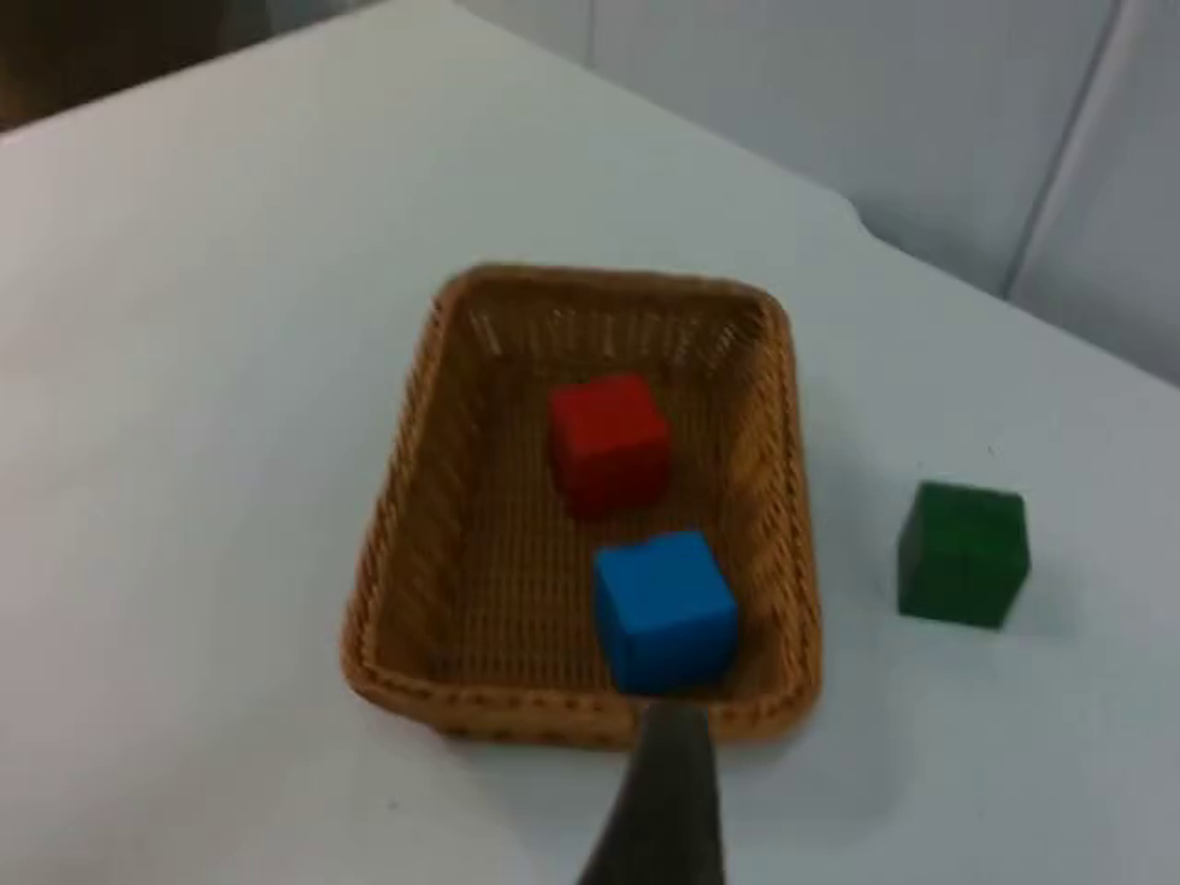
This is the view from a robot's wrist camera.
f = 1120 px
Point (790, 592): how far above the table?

It's 6.5 centimeters up.

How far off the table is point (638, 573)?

It's 6.2 centimeters up.

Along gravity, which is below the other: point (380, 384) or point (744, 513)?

It's point (380, 384).

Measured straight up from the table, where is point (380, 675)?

It's 6.1 centimeters up.

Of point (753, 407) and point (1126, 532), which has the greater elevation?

It's point (753, 407).

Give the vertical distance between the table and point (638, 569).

Its height is 6.2 centimeters.

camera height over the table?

The camera is at 43.8 centimeters.

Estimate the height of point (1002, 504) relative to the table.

It's 5.1 centimeters up.

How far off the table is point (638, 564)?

Its height is 6.2 centimeters.

